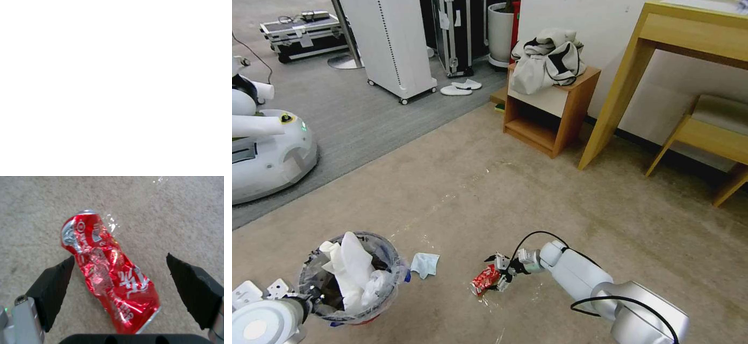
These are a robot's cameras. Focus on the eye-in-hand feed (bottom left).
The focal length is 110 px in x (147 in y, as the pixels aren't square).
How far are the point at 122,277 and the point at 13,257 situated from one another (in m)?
0.156

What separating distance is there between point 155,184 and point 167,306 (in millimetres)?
191

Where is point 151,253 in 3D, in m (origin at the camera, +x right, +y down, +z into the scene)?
(0.065, -0.009, 0.191)

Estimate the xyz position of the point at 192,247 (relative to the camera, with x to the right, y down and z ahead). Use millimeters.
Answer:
(146, -17, 204)

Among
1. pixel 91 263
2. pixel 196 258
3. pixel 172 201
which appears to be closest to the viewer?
pixel 91 263

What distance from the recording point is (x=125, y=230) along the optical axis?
0.199 metres

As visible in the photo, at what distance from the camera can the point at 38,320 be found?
0.230 ft

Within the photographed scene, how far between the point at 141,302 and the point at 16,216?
0.703 ft

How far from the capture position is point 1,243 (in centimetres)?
16.5

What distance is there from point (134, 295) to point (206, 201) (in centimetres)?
25.1

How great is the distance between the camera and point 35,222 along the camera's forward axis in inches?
7.19

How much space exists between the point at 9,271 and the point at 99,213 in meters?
0.149

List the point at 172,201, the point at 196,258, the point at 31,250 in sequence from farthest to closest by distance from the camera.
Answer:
the point at 172,201 → the point at 196,258 → the point at 31,250

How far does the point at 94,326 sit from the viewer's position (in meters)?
0.147

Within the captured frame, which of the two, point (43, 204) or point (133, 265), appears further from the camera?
point (43, 204)

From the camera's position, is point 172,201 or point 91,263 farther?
point 172,201

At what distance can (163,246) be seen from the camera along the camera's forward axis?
0.198m

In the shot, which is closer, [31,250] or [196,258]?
[31,250]

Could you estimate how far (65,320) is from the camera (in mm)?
145

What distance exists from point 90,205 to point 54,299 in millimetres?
156

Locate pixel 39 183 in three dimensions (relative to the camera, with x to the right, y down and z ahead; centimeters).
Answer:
(-13.6, -10.7, 20.8)

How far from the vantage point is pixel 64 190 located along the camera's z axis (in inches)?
8.29

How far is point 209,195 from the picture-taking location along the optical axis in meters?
0.253
